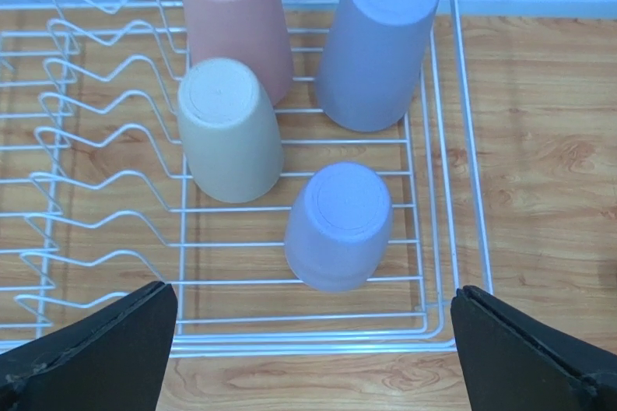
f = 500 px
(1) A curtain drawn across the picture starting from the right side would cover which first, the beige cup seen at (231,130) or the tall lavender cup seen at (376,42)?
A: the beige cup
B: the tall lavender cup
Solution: B
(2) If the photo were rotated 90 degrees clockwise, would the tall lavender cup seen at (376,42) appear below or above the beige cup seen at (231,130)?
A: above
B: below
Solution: B
